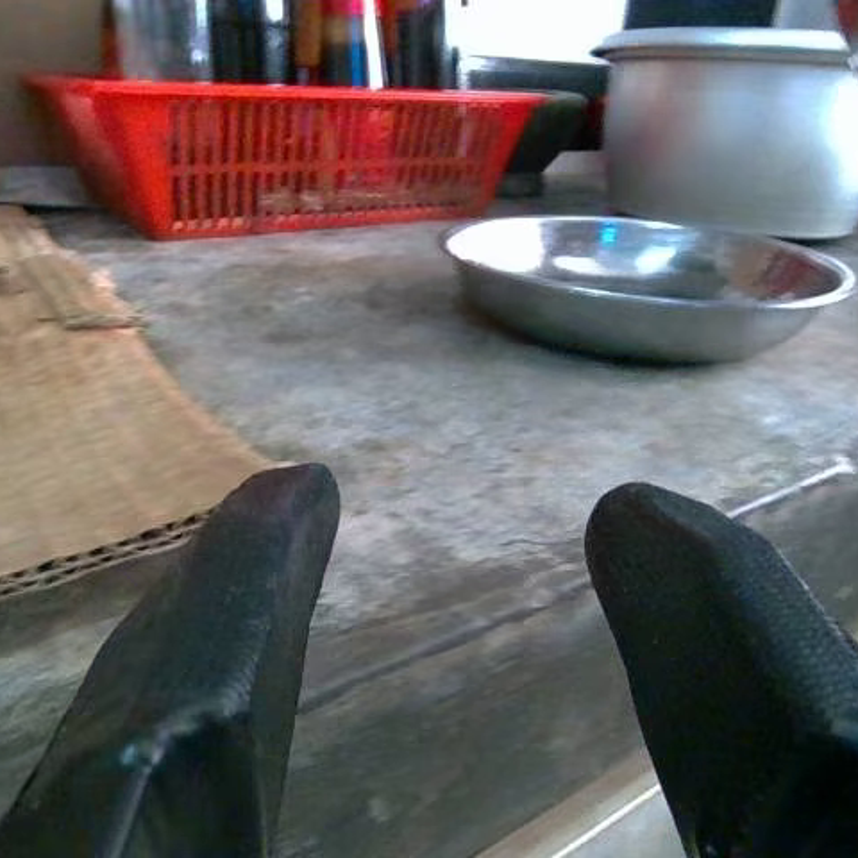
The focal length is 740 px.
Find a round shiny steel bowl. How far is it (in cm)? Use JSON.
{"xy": [724, 276], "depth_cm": 33.9}
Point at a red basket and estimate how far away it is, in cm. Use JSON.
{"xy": [192, 159], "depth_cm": 40.5}
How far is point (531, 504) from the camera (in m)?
0.178
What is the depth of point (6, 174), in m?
0.531
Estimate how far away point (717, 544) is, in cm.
7.6
